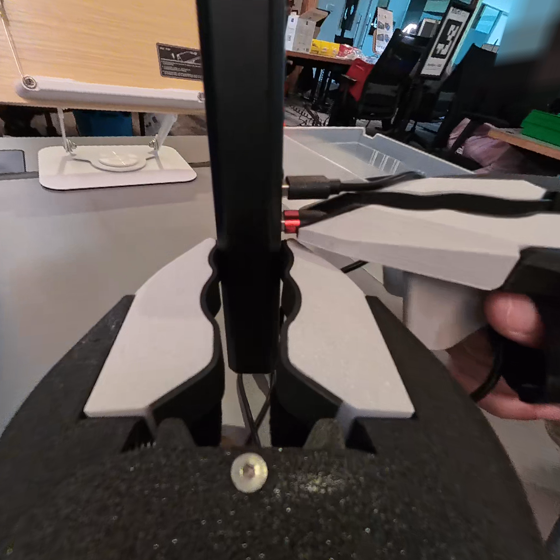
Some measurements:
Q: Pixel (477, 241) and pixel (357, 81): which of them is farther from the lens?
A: That would be pixel (357, 81).
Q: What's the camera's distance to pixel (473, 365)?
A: The camera is 15.3 centimetres from pixel (473, 365).
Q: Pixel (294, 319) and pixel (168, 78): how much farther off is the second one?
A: That's about 28.3 centimetres.
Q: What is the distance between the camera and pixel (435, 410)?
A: 6.7 centimetres.
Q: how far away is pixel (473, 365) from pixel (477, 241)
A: About 8.6 centimetres apart.
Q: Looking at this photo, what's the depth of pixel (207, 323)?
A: Estimated at 8.2 centimetres.
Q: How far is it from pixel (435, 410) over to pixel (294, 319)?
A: About 3.8 centimetres.
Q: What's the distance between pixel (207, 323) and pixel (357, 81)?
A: ~314.3 centimetres
